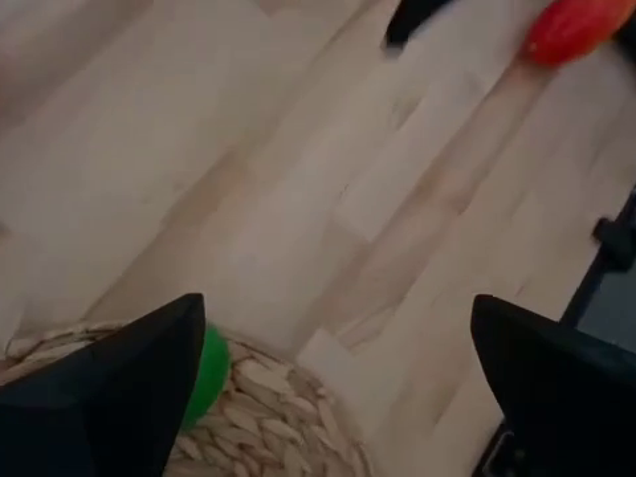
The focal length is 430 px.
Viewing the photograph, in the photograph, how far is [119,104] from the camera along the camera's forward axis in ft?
0.98

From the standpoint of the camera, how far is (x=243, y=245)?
12.64 inches

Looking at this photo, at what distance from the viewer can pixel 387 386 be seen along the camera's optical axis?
35.5 cm

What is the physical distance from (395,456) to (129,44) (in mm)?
380

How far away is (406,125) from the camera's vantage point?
37.6cm

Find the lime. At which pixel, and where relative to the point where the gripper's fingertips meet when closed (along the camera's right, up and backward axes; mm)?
(211,374), offset (-68, -58, -133)

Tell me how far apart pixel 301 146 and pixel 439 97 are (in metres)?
0.14

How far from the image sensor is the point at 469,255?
1.283 ft

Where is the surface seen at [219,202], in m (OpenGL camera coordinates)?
(-0.074, 0.027, -0.317)

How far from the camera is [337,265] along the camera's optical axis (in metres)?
0.35

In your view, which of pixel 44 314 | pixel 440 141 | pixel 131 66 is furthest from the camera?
pixel 440 141

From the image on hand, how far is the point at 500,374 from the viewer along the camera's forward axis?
0.315 feet

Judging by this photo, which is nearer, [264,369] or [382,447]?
[264,369]

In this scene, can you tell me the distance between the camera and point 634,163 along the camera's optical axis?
473 mm

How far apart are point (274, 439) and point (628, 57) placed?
1.757ft

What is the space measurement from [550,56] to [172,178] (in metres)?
0.36

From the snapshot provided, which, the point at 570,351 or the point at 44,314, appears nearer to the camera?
the point at 570,351

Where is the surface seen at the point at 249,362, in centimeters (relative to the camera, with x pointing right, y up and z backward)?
(-4.9, -8.9, -30.4)
